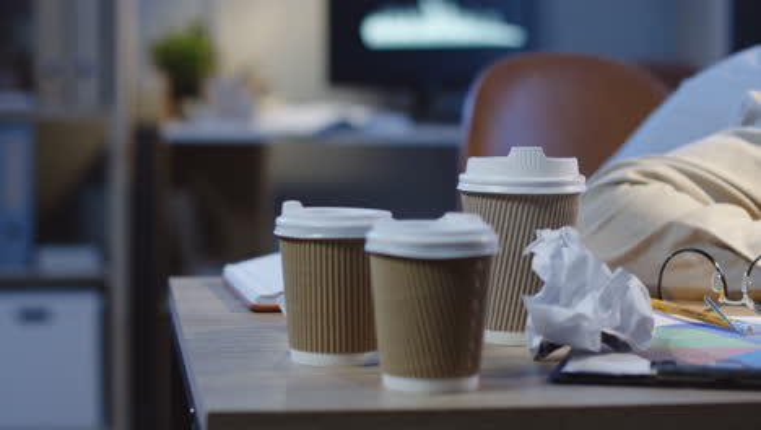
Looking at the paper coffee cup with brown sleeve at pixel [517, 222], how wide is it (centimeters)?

approximately 8.5 cm

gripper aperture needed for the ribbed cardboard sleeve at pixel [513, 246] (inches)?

approximately 3.4 in

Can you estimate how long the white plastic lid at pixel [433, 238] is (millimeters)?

approximately 84 mm

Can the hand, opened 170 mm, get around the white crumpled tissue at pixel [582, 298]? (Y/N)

Y

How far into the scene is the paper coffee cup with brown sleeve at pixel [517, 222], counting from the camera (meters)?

approximately 1.254 m

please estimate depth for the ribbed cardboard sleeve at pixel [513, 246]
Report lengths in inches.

approximately 49.6 in

